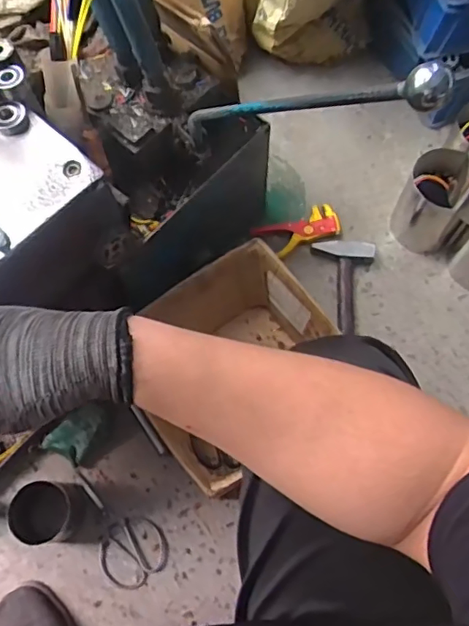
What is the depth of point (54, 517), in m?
0.796
